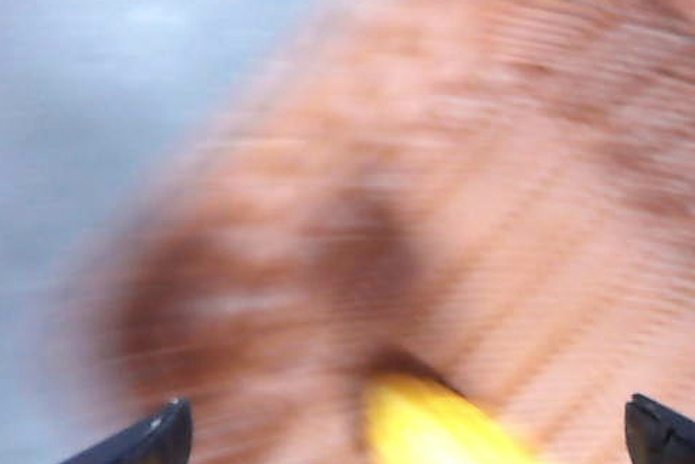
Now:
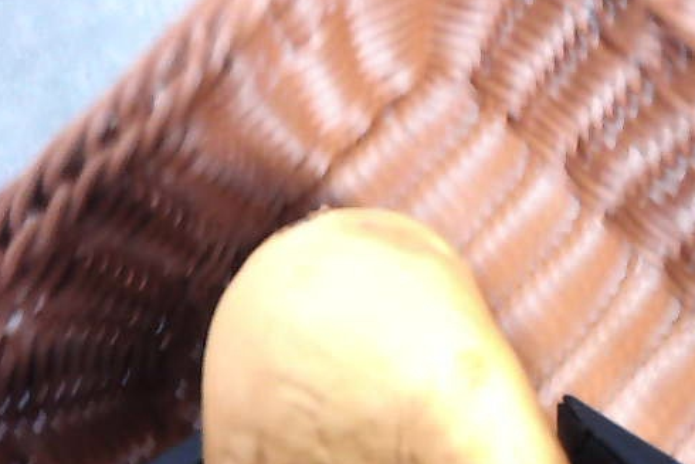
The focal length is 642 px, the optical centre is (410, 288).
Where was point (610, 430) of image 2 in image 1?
on the gripper
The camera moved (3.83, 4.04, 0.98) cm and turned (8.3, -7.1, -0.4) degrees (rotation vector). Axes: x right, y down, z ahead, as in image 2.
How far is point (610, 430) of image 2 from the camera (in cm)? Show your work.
In image 1: it moves with the camera, so can't triangulate
Depth: about 11.3 cm
